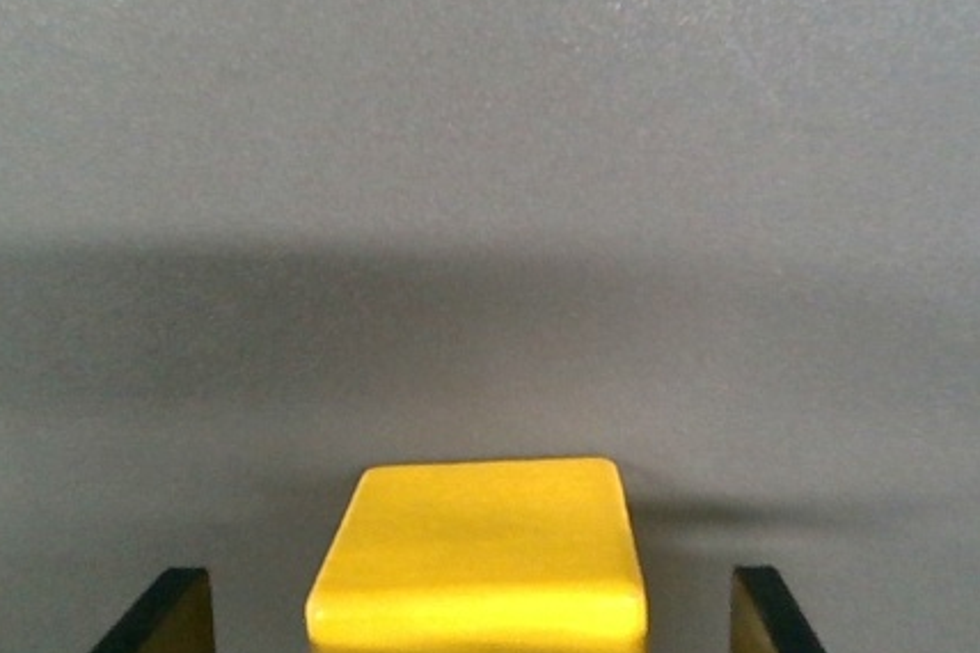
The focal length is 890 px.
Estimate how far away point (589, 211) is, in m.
0.164
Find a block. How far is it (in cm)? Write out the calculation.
Pixel: (479, 606)
Edge pixels: (310, 648), (647, 643)
Apparent size = sqrt((647 - 310)^2 + (648 - 643)^2) = 337 px
Physical size: about 4.8 cm
Depth = focal length * physical size / apparent size = 890 * 4.8 / 337 = 12.7 cm
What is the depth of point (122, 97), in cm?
15.8
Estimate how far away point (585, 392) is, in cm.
17.1
